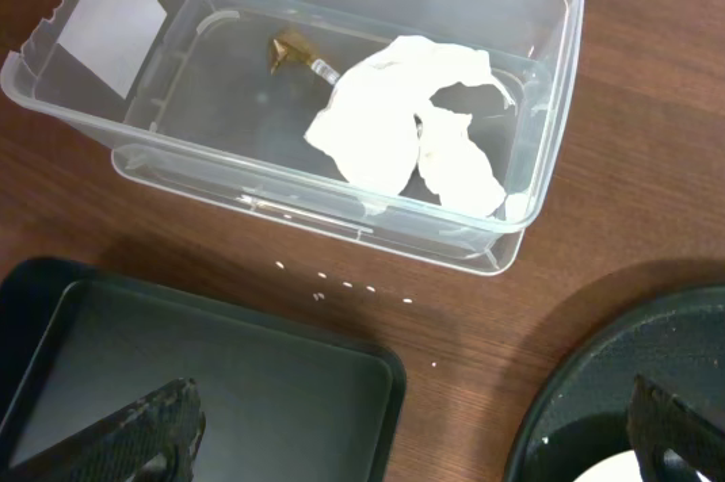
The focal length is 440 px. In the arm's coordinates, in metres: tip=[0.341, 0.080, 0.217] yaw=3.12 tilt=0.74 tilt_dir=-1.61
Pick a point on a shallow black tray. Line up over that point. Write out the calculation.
Shallow black tray: at (94, 333)
Spot straight below the gripper: (411, 380)
Offset right in the picture ≈ -0.232 m
Offset up in the picture ≈ 0.030 m
Picture right, in the arm's axes = (cos(yaw), sin(yaw)) = (cos(3.12), sin(3.12)) = (-1.000, 0.022)
Picture up, in the arm's axes = (-sin(yaw), cos(yaw)) = (-0.022, -1.000)
Move = offset right × picture right + offset up × picture up = -0.232 × (-1.000, 0.022) + 0.030 × (-0.022, -1.000) = (0.231, -0.035) m
Target = tip + move = (0.341, 0.080) + (0.231, -0.035) = (0.572, 0.045) m
Distance to move = √(0.231² + (-0.035)²) = 0.234 m
Lined up before the move (within 0.02 m)? 0.234 ≥ 0.02, so no
